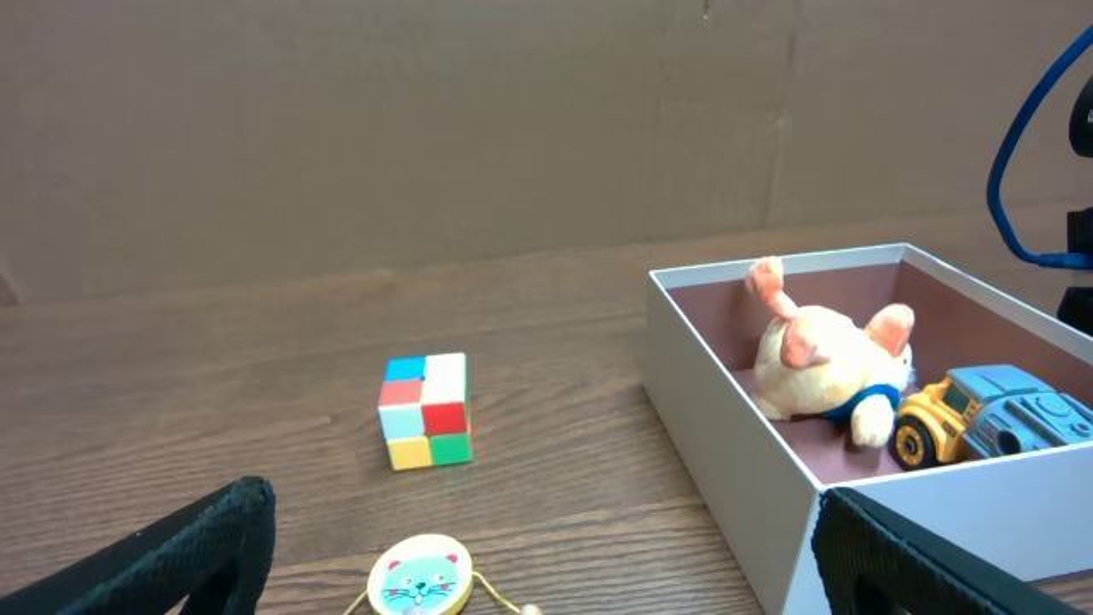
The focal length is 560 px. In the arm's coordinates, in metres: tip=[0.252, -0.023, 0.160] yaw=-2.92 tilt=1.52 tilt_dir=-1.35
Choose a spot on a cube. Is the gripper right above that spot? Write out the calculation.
Cube: at (422, 392)
Going straight down, the gripper lands: below the image
Gap right in the image ≈ -0.076 m
Gap up in the image ≈ 0.192 m
Image right, in the arm's axes = (cos(yaw), sin(yaw)) = (cos(-2.92), sin(-2.92)) = (-0.976, -0.220)
Image up, in the arm's axes = (-sin(yaw), cos(yaw)) = (0.220, -0.976)
Move = gap right · image right + gap up · image up = -0.076 · (-0.976, -0.220) + 0.192 · (0.220, -0.976) = (0.116, -0.171) m
New position = tip + move = (0.252, -0.023) + (0.116, -0.171) = (0.368, -0.194) m
Distance to move = √(0.116² + (-0.171)²) = 0.207 m
Lined up (within 0.02 m)? 0.207 ≥ 0.02, so no
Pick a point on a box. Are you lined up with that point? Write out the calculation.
Box: at (1008, 506)
Going straight down, the gripper lands: below the image
Gap right in the image ≈ 0.184 m
Gap up in the image ≈ 0.089 m
Image right, in the arm's axes = (cos(yaw), sin(yaw)) = (cos(-2.92), sin(-2.92)) = (-0.976, -0.220)
Image up, in the arm's axes = (-sin(yaw), cos(yaw)) = (0.220, -0.976)
Move = gap right · image right + gap up · image up = 0.184 · (-0.976, -0.220) + 0.089 · (0.220, -0.976) = (-0.160, -0.127) m
New position = tip + move = (0.252, -0.023) + (-0.160, -0.127) = (0.092, -0.150) m
Distance to move = √((-0.160)² + (-0.127)²) = 0.204 m
Lined up (within 0.02 m)? 0.204 ≥ 0.02, so no
